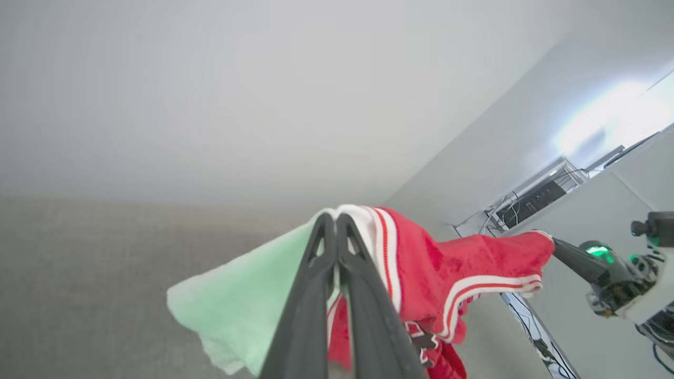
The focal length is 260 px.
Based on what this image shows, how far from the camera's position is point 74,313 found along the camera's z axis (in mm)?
180

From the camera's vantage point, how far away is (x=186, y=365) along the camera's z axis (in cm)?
19.8

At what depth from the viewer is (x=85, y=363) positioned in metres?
0.165

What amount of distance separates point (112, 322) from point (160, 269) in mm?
55

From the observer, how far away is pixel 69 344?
167 millimetres

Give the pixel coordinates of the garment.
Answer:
[436,268]

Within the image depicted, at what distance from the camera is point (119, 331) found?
18.9 cm

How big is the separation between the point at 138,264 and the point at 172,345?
0.079 m

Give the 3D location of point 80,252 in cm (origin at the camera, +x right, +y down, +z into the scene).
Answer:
(-21.5, 5.9, 21.1)

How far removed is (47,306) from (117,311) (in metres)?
0.044

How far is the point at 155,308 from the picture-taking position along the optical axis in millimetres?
214

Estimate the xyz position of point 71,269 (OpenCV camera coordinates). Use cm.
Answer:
(-21.1, 7.0, 19.8)

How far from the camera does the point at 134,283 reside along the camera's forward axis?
0.714 feet

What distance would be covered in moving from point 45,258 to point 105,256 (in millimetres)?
40

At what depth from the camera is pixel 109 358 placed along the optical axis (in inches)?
6.87
